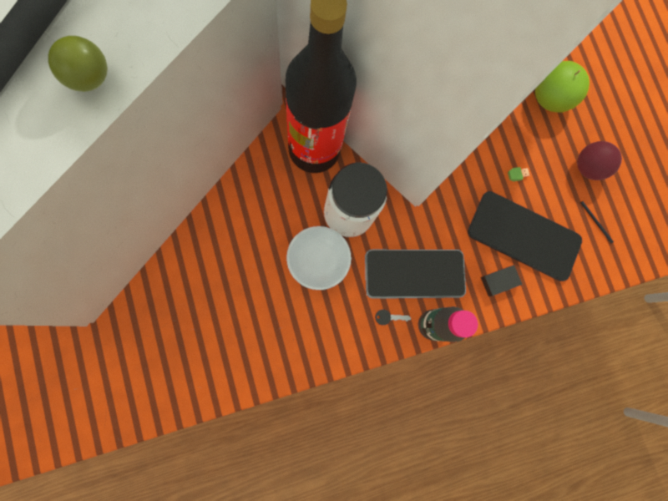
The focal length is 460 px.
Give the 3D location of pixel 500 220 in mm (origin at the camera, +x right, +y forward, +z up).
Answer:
(242, 661, 43)

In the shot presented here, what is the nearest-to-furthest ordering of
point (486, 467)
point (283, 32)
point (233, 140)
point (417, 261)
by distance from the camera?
point (283, 32), point (233, 140), point (417, 261), point (486, 467)

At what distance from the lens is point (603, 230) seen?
675 mm

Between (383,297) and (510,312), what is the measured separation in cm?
18.5

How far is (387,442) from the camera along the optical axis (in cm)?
138.1

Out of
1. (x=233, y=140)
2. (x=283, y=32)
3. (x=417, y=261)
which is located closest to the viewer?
(x=283, y=32)

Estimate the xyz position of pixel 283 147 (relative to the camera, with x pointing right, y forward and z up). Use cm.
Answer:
(-7.3, 66.2, 15.0)

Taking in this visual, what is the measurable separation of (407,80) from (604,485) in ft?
5.000

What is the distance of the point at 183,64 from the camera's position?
393mm

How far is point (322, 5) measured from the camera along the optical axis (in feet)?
1.212

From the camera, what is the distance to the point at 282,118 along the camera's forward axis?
0.669 meters

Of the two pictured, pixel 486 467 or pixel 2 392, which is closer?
pixel 2 392

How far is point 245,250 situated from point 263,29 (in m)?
0.283

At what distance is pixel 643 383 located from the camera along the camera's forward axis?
147.6 cm

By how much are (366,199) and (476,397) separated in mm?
1107

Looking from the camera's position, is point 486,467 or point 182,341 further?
point 486,467

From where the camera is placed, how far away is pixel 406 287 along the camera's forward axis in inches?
24.92

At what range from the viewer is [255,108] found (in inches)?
23.14

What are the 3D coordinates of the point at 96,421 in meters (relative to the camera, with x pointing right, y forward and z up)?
(-0.302, 0.579, -0.217)

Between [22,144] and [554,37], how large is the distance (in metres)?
0.392

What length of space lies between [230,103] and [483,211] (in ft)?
1.252

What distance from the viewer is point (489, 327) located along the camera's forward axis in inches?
25.25
